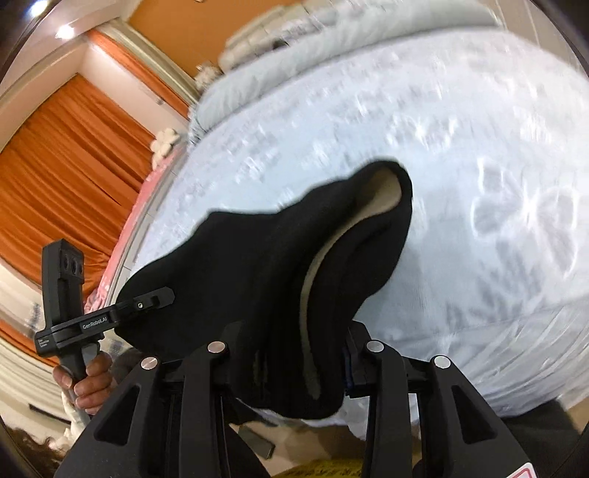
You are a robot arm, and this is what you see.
(1) What's the camera depth reading for pixel 452,111?
A: 49.3cm
B: 25.0cm
Solution: B
(2) What distance is pixel 141,191 from the camera at?
A: 201.0cm
B: 444.6cm
C: 299.0cm
Solution: A
(3) I'm trying to figure out if pixel 452,204 or pixel 176,315 is closer to the camera. Which?
A: pixel 452,204
B: pixel 176,315
Solution: B
(4) Range to pixel 213,383?
A: 15.0cm
B: 3.9cm
C: 9.6cm
D: 6.1cm
Solution: D
(5) Tell which is farther away: pixel 206,127 or pixel 378,156.
A: pixel 206,127
B: pixel 378,156
Solution: A
(6) Give me the direct distance from pixel 141,191 to pixel 378,156.
A: 252.1cm
B: 542.0cm
Solution: A
